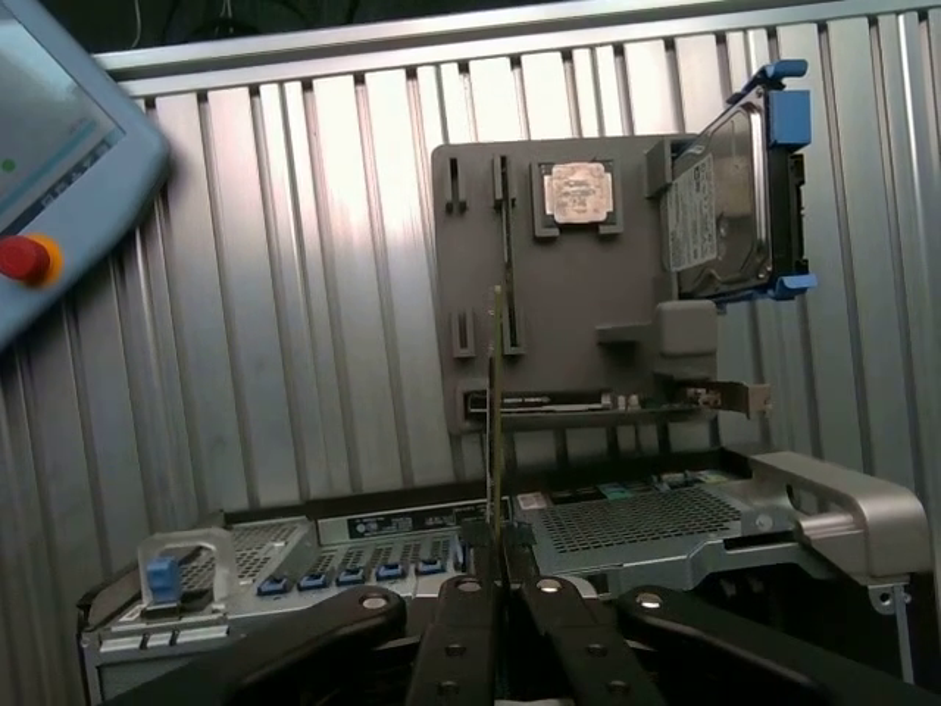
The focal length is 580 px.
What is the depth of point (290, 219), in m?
0.44
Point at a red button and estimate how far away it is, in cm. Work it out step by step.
Location: (24, 258)
Opposite edges: (25, 237), (25, 281)
Apparent span = 281 − 237 = 44 px
Actual span ≈ 2.9 cm
Distance from the camera = focal length × actual span ÷ apparent span = 580 × 2.9 ÷ 44 = 38.2 cm
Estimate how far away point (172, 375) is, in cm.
44.0
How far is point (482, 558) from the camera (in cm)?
12.5
